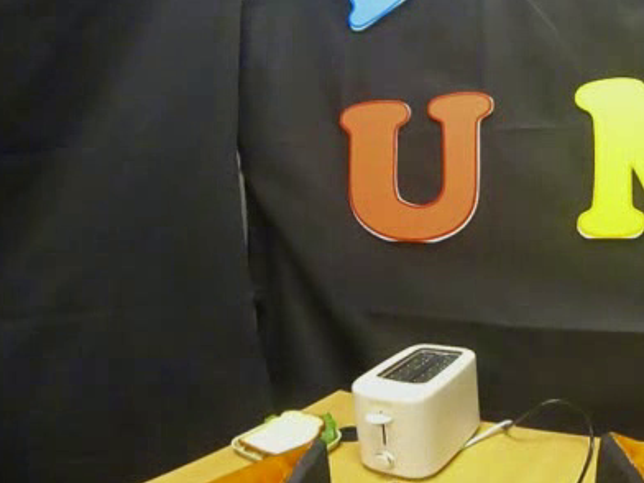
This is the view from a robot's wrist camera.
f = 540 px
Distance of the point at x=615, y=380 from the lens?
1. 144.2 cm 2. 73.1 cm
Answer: 2
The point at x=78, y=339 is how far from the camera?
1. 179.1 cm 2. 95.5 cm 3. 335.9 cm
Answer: 2
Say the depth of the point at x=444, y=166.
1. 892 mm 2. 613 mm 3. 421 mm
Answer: 1
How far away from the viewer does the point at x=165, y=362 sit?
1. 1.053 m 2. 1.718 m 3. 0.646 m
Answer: 1
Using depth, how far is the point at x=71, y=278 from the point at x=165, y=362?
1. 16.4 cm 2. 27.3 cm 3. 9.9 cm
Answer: 2
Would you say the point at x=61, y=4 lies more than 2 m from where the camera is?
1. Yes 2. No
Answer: 2
